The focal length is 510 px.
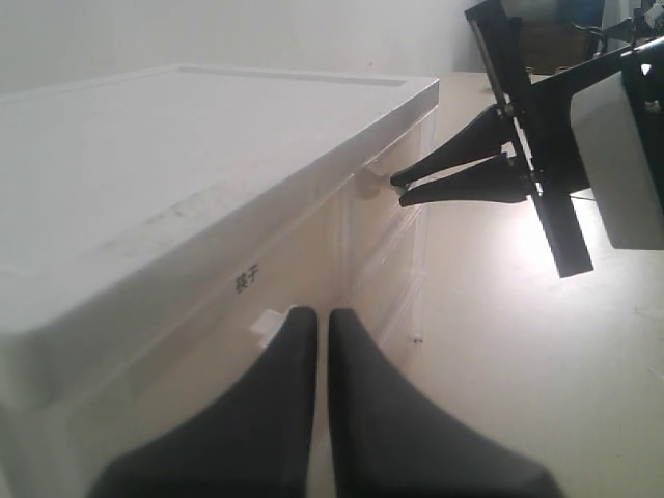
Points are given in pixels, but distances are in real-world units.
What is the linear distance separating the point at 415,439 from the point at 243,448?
0.021 m

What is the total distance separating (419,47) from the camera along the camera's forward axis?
157.3cm

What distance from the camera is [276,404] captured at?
0.242 feet

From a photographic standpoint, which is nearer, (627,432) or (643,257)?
(627,432)

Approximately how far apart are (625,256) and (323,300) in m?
0.536

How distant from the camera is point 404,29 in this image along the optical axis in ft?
4.699

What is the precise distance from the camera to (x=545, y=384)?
0.430 metres

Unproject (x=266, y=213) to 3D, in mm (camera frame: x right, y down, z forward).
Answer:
(-20, -4, 162)

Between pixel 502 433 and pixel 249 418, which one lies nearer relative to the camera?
pixel 249 418

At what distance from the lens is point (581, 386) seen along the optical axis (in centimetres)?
42.8

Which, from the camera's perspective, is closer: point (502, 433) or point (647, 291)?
point (502, 433)

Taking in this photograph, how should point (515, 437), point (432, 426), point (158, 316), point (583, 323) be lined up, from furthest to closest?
1. point (583, 323)
2. point (515, 437)
3. point (158, 316)
4. point (432, 426)

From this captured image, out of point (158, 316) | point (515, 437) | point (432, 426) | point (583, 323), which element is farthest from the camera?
point (583, 323)

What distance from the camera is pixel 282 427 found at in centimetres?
6.7

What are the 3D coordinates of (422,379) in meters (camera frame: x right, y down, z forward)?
(0.079, 0.131, 0.438)

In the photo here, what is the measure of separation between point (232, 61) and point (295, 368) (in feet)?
2.531

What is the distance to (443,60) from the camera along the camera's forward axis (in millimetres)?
1843

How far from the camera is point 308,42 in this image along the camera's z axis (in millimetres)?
978

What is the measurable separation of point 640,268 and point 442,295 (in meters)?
0.242

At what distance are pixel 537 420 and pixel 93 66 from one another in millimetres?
566

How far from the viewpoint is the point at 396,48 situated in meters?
1.408

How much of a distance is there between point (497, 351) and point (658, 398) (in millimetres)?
126

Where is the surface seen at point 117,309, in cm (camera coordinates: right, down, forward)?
(-4.5, 1.8, 10.8)
